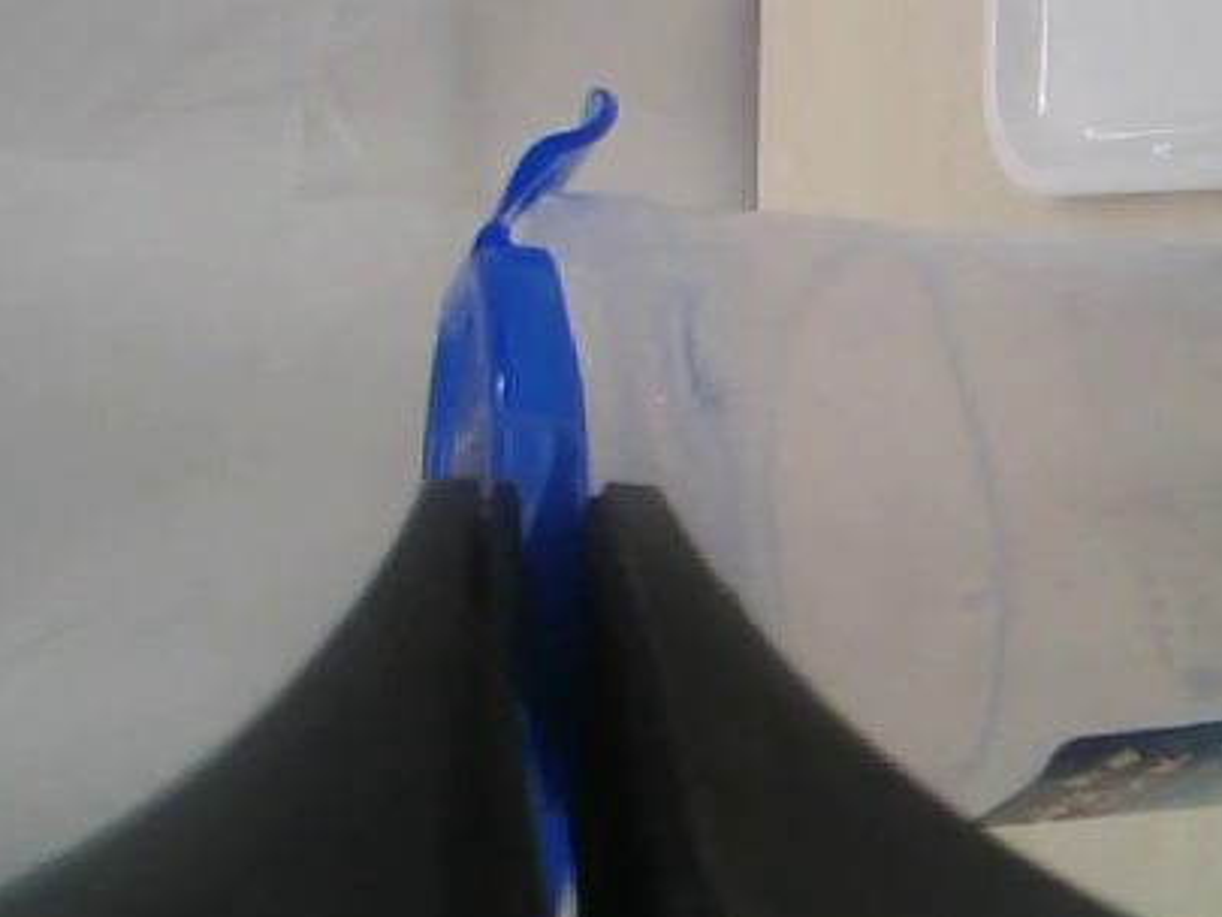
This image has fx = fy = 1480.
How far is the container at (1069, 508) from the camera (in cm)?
16.7
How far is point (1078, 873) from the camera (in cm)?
36.9
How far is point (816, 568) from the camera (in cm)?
14.6
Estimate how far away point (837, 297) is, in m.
0.16
